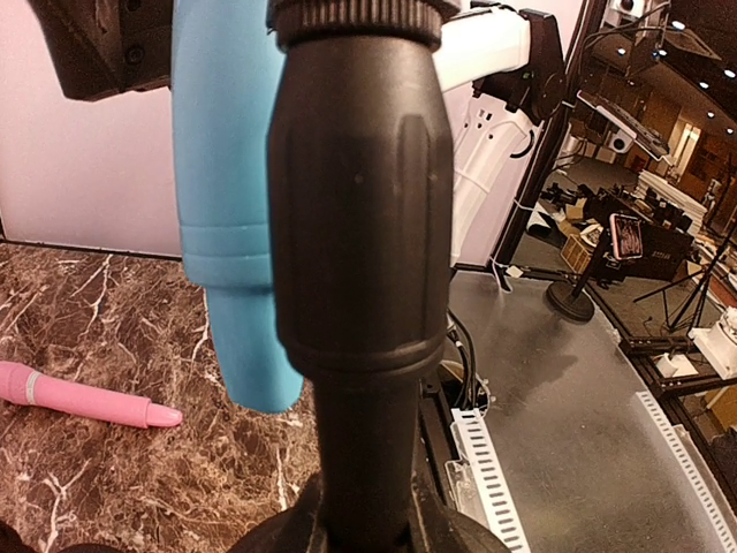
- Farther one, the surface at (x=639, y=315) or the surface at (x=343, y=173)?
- It would be the surface at (x=639, y=315).
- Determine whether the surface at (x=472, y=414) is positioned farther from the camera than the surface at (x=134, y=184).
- No.
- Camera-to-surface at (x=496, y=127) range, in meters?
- About 0.379 metres from the camera.
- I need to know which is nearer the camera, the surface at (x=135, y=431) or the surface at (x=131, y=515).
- The surface at (x=131, y=515) is closer to the camera.
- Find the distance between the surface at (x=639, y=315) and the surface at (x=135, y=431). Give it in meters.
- Around 3.011 metres.
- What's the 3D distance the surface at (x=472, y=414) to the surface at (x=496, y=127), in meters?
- Somewhere around 0.335 metres.
